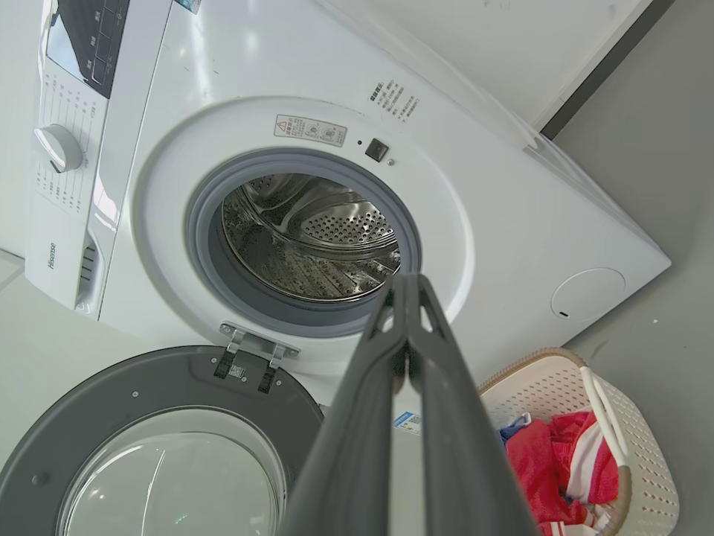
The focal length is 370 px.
Query: Distance from camera to point (601, 267): does it exceed 50 in? Return a boolean.
Result: false
Query: checking depth order, point (570, 286) or point (364, 225) nearer the camera?
Result: point (570, 286)
Query: Checking: how far is point (651, 140) from my camera right now? Roughly is fine.
Result: ~25 in
Query: If you stretched a string from point (640, 152) straight to point (161, 400), how long would it be? Roughly is fine.
Result: ~38 in
Query: Please report the distance between the lens and point (640, 152). Roughly is fine.
Result: ~26 in
Query: Is point (593, 392) nearer the camera than point (161, 400), or is it the reverse?
Result: point (593, 392)
